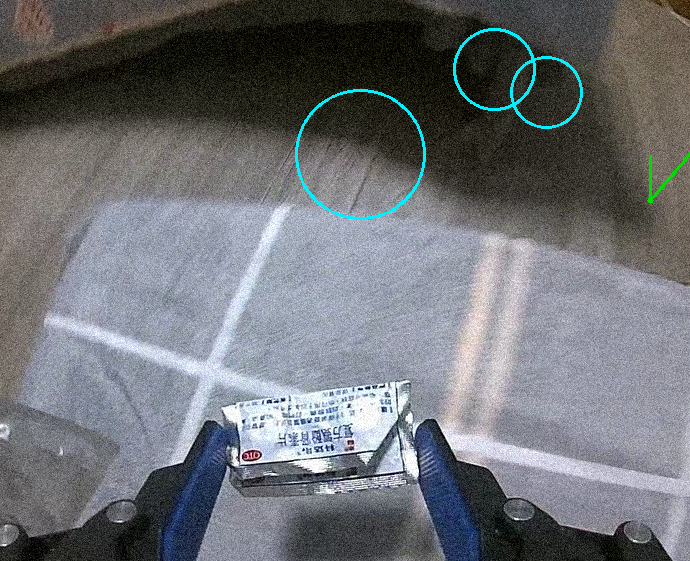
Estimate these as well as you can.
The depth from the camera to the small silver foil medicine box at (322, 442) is 116 mm.
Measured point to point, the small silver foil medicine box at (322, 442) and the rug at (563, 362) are 126 mm apart.
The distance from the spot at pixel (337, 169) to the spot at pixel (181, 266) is 362 mm.
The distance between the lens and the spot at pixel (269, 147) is 589 mm.
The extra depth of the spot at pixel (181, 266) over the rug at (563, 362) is 53 mm.
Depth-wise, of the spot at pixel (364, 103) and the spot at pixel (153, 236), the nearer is the spot at pixel (153, 236).
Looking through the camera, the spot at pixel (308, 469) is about 114 mm away.
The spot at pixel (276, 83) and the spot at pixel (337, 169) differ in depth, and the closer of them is the spot at pixel (337, 169).
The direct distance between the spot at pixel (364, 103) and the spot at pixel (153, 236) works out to 466 mm.
